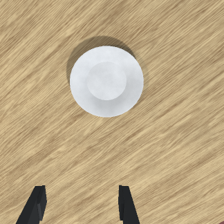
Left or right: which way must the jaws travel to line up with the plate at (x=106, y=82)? Right
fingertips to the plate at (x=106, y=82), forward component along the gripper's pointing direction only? 30.6 centimeters
